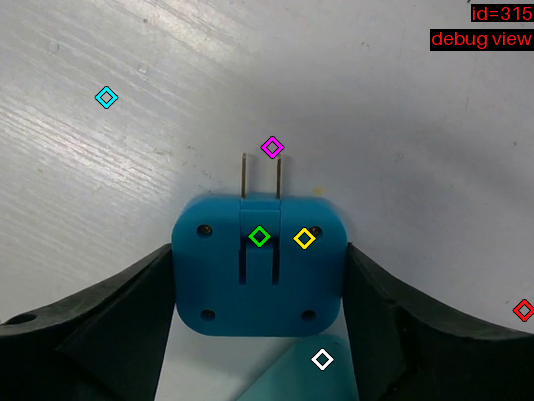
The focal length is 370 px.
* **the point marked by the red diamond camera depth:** 6.4 inches
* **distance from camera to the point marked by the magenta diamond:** 5.3 inches
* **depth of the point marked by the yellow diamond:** 5.1 inches
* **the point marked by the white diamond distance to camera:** 5.5 inches
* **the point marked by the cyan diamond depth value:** 5.1 inches
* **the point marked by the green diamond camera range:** 5.2 inches
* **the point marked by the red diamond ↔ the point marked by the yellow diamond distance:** 4.5 inches
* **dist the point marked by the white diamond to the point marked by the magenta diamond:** 3.3 inches
